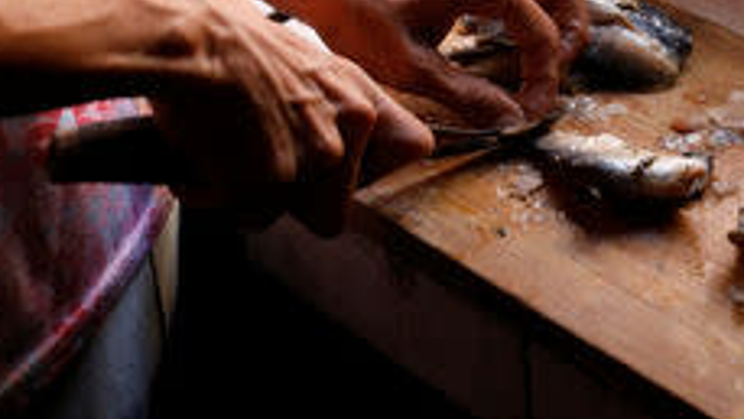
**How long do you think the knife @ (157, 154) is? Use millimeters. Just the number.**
219

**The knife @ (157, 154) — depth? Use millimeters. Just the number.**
923

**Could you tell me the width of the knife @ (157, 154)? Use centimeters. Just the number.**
2.7

